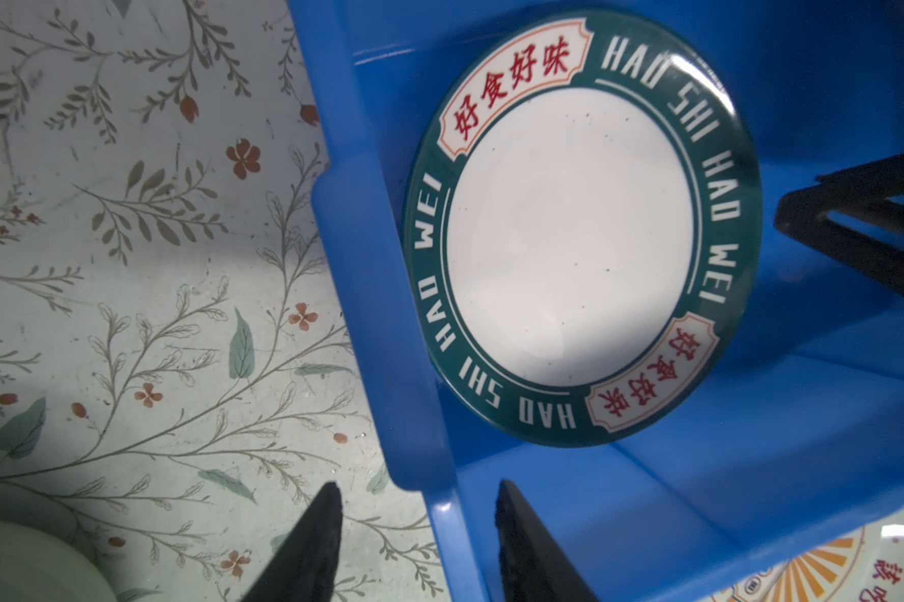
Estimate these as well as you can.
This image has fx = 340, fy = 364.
gripper has to go right for the blue bin @ (773, 462)?
Yes.
How deep is the blue bin @ (773, 462) relative to the fingertips, in the gripper's pointing direction in inches?
1.8
